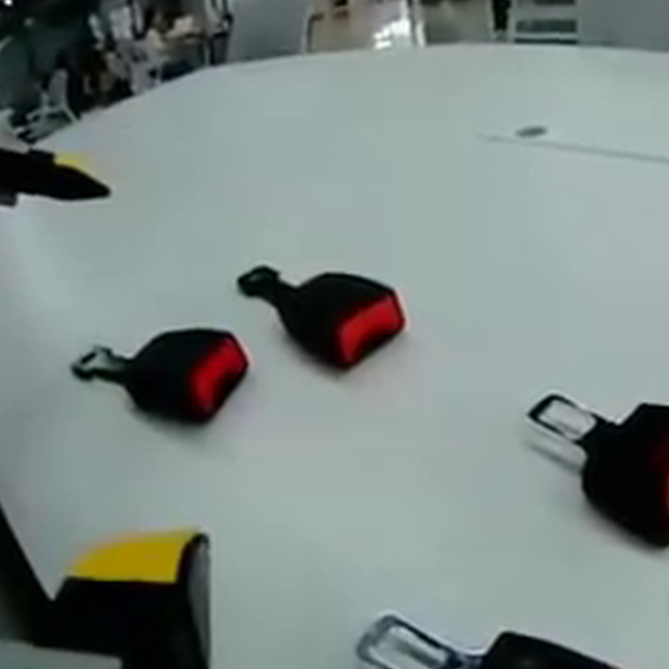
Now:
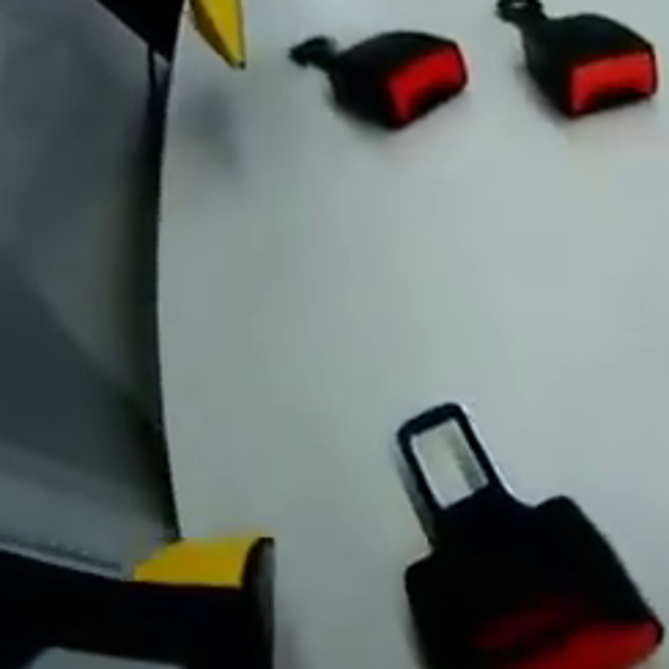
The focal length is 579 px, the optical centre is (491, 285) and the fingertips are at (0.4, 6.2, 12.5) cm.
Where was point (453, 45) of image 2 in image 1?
[228, 334]
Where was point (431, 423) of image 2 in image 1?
[379, 636]
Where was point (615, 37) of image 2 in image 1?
[358, 289]
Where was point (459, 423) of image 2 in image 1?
[400, 626]
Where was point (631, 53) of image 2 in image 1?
[377, 300]
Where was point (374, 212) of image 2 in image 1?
[224, 498]
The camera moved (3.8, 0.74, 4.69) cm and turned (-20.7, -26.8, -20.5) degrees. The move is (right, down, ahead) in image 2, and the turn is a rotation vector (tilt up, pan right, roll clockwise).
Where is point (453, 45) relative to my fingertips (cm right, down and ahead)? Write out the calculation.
Same point in image 1: (228, 334)
Lens distortion: too large to triangulate
Depth by eye ≈ 27.2 cm
Right of the camera ≈ -1.9 cm
Down from the camera ≈ -12.1 cm
From the fingertips = (right, down, depth) - fingertips = (-1.9, -12.1, 27.2) - (0.4, 6.2, 12.5) = (-2.3, -18.3, 14.7) cm
Would the fingertips close on that exact spot? no
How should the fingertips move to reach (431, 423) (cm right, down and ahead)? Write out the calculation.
Same point in image 1: (379, 636)
Lens distortion: too large to triangulate
Depth by eye ≈ 16.3 cm
Right of the camera = (x - centre x) × depth / focal length = (431 - 491) × 16.3 / 579 = -1.7 cm
Down from the camera = (y - centre y) × depth / focal length = (423 - 285) × 16.3 / 579 = 3.9 cm
From the fingertips = (right, down, depth) - fingertips = (-1.7, 3.9, 16.3) - (0.4, 6.2, 12.5) = (-2.1, -2.3, 3.8) cm
Would the fingertips close on that exact spot? no
